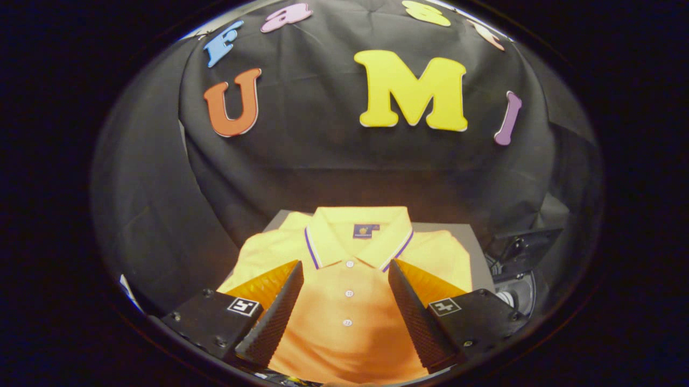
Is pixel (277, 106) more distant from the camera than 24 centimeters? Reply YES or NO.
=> YES
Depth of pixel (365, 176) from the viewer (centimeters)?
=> 61.5 centimeters
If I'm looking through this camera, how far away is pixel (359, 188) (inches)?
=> 25.4 inches
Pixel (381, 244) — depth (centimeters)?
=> 20.8 centimeters
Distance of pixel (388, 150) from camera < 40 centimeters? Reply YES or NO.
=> NO
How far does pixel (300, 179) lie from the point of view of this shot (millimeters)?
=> 639 millimeters
